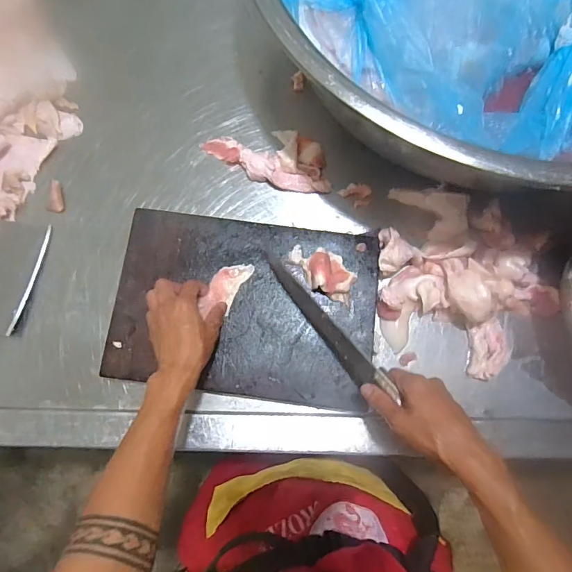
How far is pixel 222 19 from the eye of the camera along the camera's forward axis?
758 mm

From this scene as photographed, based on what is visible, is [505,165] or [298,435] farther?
[298,435]

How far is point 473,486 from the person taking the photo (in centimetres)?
38.8

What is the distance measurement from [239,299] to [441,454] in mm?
326

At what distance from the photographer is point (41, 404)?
1.930 feet

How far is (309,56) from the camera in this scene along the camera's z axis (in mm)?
450

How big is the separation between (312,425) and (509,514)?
48.2cm

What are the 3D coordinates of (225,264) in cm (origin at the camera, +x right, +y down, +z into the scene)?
(-8.9, -3.1, 60.3)

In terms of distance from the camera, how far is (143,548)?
357mm

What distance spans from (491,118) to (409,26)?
177 mm

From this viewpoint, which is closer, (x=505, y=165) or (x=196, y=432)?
(x=505, y=165)

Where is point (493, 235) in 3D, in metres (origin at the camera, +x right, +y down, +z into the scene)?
(0.315, -0.076, 0.617)

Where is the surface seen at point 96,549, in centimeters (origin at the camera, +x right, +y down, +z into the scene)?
(-15.7, 21.7, 33.5)

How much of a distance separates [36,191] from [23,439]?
38.2 centimetres

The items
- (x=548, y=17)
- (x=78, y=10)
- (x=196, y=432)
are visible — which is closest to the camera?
(x=196, y=432)

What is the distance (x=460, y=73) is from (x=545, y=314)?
38.2 centimetres

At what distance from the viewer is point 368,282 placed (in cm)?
59.4

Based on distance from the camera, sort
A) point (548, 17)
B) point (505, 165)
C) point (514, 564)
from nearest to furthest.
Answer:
point (514, 564)
point (505, 165)
point (548, 17)

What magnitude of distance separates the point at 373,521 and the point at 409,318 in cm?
28.0

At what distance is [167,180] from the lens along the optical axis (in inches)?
26.35

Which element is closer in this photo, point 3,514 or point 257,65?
point 257,65

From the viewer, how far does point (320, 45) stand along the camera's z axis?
62.5 cm

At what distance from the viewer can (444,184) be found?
61.7 centimetres
